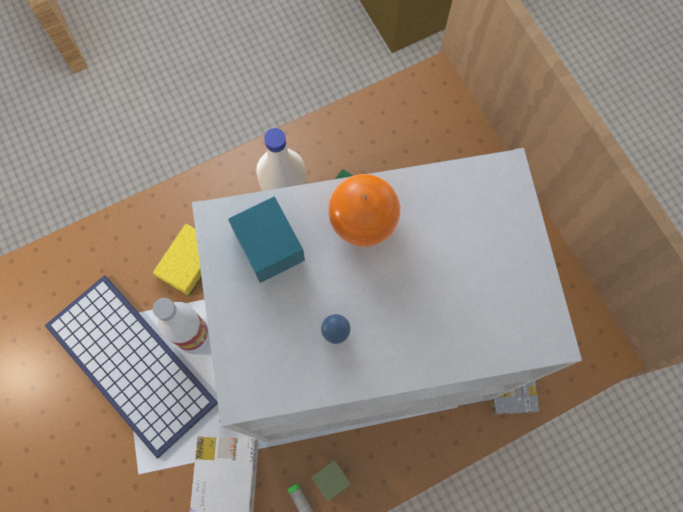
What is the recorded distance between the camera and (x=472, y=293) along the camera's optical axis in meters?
0.77

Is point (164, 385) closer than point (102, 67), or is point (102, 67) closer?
point (164, 385)

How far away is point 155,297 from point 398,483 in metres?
0.52

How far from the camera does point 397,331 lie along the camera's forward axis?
29.97 inches

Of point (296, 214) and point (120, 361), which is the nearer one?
point (296, 214)

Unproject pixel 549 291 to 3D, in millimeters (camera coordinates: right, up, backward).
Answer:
(224, -38, -775)

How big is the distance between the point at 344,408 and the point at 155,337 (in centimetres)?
46.0

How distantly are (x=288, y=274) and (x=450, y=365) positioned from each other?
7.76 inches

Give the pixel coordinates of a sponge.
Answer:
[181, 262]

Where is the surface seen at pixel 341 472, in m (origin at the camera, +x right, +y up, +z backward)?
(0.001, -0.340, -1.129)

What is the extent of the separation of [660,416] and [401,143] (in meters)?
1.14

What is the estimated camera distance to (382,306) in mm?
769

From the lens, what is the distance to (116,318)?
122.3cm

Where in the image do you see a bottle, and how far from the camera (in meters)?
(182,325), 1.068 meters

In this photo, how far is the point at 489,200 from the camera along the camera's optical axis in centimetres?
80.4

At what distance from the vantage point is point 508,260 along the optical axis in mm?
784

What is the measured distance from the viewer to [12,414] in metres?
1.19

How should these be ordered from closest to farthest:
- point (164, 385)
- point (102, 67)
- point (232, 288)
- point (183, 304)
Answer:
1. point (232, 288)
2. point (183, 304)
3. point (164, 385)
4. point (102, 67)

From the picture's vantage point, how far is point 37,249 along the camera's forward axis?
1.27 meters
